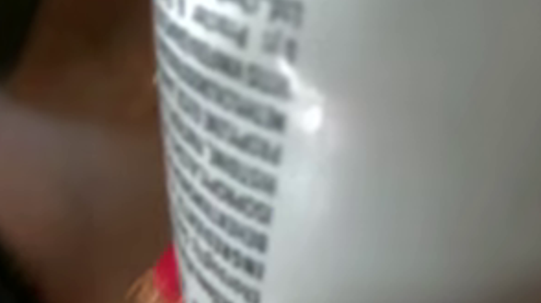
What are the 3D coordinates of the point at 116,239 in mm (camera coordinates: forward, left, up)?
(480, 119, -69)

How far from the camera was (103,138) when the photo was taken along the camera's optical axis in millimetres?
500

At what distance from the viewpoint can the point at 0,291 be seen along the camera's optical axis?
527mm

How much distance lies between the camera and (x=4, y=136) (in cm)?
58.6

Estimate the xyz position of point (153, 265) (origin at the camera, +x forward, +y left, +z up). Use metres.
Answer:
(0.452, 0.085, -0.085)

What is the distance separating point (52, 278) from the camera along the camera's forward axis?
20.62 inches

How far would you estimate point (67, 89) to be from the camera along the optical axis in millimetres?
534

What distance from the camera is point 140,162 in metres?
0.470

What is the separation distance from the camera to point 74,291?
506 mm

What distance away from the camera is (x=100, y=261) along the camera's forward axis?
1.607ft

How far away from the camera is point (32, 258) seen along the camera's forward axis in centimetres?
54.4
